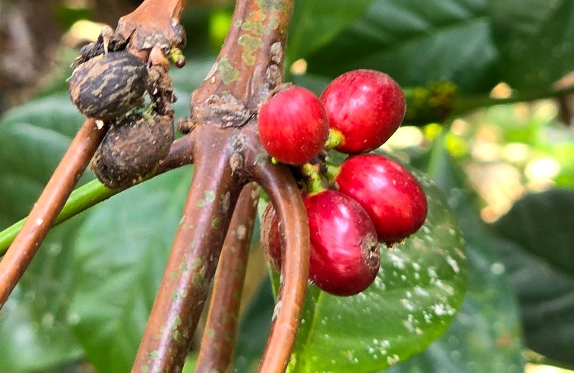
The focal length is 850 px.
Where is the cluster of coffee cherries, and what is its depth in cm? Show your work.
Location: (347, 186)
Endpoints: (335, 80), (353, 293)
Span in the image = √((353 - 335)² + (293 - 80)²) = 214 px
True span ≈ 3.4 cm
Depth = focal length × true span / span in the image = 850 × 3.4 / 214 = 13.5 cm
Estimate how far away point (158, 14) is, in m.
0.134
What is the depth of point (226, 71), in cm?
14.5
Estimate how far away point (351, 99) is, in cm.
13.9
